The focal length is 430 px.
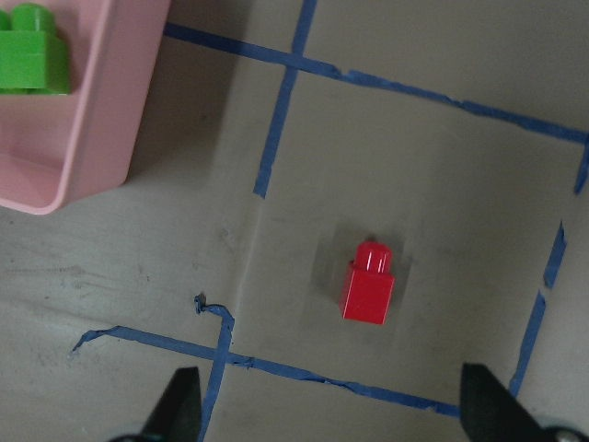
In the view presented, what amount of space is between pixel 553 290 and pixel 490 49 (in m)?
0.19

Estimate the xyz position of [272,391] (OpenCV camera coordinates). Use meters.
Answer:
(-0.019, 0.140, 0.351)

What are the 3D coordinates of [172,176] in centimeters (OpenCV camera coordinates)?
(-9.6, -3.5, 33.1)

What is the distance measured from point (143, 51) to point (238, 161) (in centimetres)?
9.9

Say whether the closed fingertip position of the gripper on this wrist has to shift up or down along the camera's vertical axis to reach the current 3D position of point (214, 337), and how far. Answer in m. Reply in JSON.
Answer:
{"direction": "down", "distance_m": 0.037}

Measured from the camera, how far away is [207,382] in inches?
13.82

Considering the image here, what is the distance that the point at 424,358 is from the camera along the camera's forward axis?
34.6 centimetres

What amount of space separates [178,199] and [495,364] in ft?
0.94

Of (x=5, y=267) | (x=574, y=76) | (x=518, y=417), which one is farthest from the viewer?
(x=5, y=267)

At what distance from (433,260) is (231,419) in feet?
0.69

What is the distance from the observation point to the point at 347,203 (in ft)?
1.09

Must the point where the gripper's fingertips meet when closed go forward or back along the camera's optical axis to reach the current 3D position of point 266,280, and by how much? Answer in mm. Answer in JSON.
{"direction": "forward", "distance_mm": 180}

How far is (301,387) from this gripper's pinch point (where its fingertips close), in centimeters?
20.6

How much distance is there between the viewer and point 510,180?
12.89 inches

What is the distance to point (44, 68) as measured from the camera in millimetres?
286

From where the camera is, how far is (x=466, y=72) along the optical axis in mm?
318

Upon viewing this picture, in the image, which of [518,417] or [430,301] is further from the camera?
[430,301]

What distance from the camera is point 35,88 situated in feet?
1.03

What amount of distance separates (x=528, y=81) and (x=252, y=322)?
0.919ft

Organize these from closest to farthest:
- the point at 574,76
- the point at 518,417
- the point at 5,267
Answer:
the point at 518,417
the point at 574,76
the point at 5,267

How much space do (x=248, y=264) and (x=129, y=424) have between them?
170 millimetres

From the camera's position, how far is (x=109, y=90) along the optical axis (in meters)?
0.25

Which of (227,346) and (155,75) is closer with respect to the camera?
(155,75)

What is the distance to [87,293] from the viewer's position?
13.52 inches

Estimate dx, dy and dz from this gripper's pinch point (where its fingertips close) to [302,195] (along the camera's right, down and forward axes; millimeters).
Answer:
(-7, -77, 171)

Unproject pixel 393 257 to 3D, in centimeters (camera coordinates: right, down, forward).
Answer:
(7.6, 2.9, 33.7)
